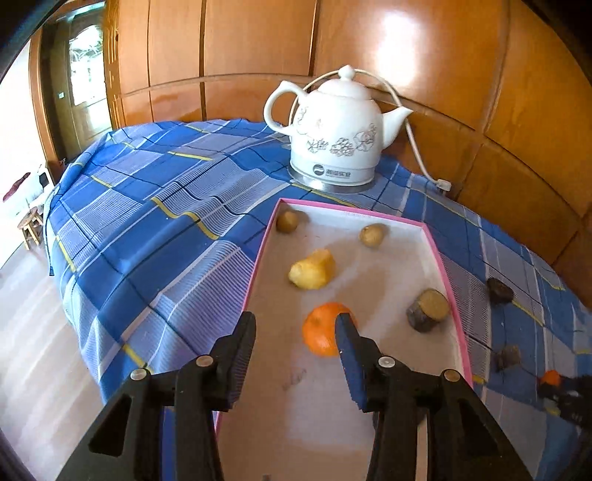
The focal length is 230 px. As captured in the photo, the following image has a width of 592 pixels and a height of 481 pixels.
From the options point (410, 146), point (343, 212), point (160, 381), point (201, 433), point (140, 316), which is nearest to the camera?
point (201, 433)

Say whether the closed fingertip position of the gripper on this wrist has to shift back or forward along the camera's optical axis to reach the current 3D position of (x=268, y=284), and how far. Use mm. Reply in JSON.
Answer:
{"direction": "forward", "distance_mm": 83}

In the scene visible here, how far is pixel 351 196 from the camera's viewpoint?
0.341 m

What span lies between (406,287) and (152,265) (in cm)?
26.8

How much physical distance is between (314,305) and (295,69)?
1.748 feet

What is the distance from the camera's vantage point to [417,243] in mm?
262

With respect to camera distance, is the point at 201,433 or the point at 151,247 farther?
the point at 151,247

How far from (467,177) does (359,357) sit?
0.507 m

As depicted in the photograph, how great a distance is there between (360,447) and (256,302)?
0.494ft

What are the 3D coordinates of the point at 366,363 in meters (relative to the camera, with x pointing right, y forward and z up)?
(0.026, 0.073, -0.038)

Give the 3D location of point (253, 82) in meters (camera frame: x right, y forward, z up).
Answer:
(-0.110, 0.473, 0.476)

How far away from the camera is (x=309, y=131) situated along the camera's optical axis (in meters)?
0.295

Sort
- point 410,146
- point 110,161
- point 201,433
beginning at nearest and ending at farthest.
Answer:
point 201,433, point 410,146, point 110,161

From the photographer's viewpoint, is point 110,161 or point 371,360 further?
point 110,161

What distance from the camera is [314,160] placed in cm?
31.7

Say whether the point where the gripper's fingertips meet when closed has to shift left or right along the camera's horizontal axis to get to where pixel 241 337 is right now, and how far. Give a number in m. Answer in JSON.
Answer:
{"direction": "left", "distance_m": 0.022}

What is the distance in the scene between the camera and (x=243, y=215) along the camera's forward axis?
27.4cm

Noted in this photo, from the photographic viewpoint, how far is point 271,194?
31.8 centimetres

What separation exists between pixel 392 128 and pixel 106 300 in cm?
43.7

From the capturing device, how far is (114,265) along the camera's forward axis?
8.30 inches

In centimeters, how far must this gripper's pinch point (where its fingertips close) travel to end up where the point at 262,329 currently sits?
6.4

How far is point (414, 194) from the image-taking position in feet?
1.222

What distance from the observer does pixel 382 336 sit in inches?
7.28

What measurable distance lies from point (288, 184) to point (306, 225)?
4.21 inches

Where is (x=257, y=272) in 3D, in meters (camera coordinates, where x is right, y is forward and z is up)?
(-0.031, 0.193, -0.012)

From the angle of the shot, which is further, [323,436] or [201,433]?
[323,436]

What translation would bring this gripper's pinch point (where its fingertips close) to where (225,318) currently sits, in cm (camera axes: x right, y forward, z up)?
(-5.9, 5.6, -1.7)
